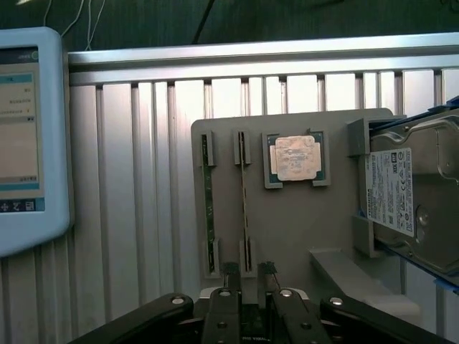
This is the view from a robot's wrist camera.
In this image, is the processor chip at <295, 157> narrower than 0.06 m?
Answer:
Yes
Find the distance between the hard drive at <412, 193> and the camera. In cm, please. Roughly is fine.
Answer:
19 cm
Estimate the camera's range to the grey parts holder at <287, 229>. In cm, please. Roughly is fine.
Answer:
29 cm
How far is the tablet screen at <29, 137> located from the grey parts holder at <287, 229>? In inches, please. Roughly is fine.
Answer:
11 in
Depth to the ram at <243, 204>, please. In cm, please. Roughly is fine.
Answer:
29 cm
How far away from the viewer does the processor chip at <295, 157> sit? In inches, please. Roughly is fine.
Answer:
11 in
